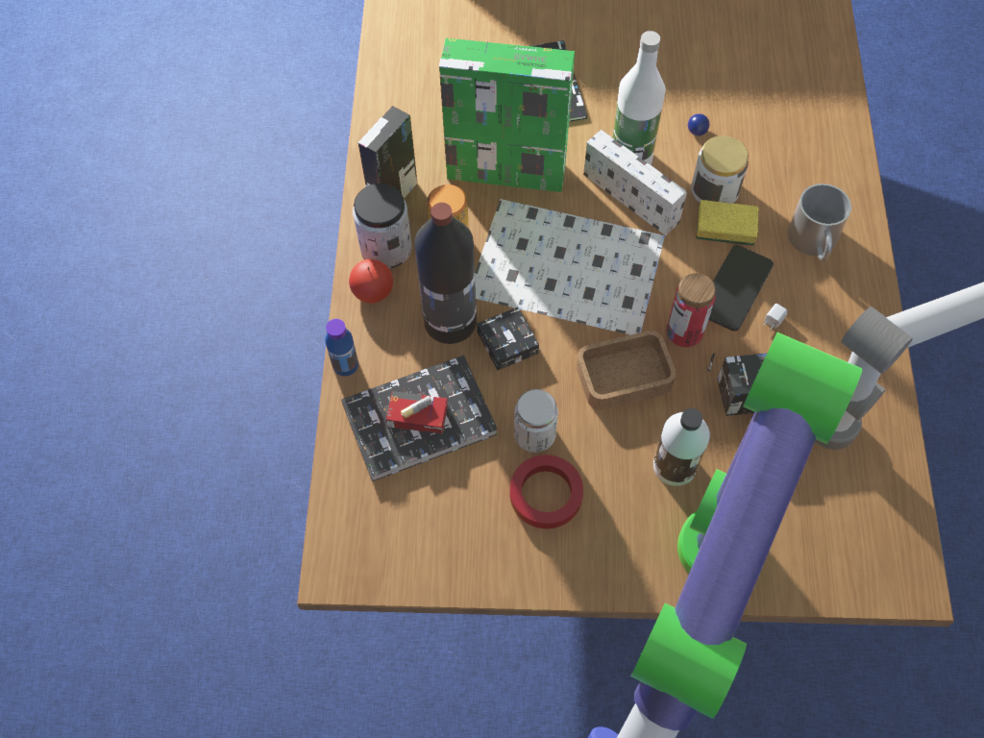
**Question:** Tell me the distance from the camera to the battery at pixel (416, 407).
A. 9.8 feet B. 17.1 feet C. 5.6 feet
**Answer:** C. 5.6 feet

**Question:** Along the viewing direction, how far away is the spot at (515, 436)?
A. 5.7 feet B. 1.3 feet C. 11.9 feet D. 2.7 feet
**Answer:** A. 5.7 feet

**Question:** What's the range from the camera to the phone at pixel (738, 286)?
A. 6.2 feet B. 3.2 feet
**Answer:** A. 6.2 feet

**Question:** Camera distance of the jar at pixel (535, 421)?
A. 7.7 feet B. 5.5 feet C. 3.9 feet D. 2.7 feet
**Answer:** B. 5.5 feet

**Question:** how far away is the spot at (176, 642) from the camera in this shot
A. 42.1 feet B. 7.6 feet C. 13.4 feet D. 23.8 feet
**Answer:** B. 7.6 feet

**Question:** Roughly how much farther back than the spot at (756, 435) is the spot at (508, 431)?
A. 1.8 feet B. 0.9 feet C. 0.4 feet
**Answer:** A. 1.8 feet

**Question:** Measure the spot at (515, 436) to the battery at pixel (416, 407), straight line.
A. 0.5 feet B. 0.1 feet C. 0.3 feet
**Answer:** A. 0.5 feet

